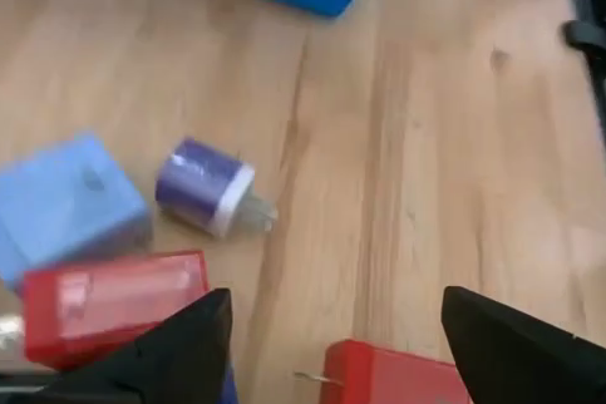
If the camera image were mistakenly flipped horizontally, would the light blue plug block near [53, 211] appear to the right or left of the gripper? Right.
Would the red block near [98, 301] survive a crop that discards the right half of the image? Yes.
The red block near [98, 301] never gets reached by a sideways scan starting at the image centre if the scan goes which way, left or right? Right.
